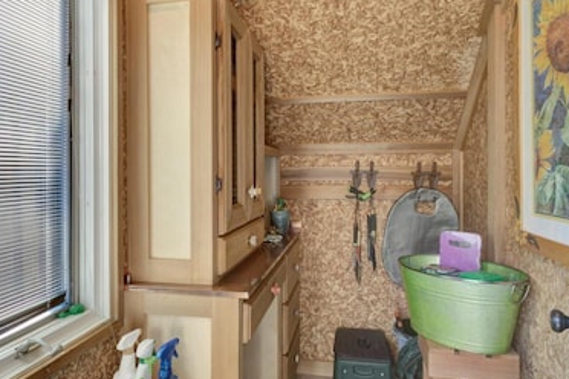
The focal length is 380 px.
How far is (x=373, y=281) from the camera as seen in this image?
2591 mm

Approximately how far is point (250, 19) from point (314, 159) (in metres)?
1.08

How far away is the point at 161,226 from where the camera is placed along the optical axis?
126cm

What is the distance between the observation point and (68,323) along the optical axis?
1.05 m

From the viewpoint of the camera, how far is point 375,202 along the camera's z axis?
8.40ft

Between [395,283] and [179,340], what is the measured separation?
1667 millimetres

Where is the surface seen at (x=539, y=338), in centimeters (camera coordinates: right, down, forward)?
(83, 48, 137)

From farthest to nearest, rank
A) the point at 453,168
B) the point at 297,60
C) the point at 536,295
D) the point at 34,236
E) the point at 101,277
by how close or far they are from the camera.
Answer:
the point at 453,168 → the point at 297,60 → the point at 536,295 → the point at 101,277 → the point at 34,236

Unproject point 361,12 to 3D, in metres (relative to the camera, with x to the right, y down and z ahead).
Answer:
(0.36, -0.86, 1.75)

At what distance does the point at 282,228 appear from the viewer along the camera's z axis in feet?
7.68

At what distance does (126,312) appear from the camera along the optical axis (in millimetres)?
1256

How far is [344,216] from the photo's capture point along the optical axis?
102 inches

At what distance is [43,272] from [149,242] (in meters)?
0.32

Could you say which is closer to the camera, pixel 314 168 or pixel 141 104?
pixel 141 104

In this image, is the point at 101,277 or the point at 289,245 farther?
the point at 289,245

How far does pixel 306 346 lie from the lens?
266cm

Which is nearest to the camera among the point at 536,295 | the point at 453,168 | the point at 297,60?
the point at 536,295

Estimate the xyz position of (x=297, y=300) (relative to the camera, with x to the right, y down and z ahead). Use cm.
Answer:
(7, 66, 241)

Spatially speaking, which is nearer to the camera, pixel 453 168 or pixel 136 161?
pixel 136 161

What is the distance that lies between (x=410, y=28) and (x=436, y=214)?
115 centimetres

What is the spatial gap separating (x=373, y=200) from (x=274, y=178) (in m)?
0.68

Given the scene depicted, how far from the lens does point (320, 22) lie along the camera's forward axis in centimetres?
181

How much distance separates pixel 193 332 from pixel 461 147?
1921 millimetres
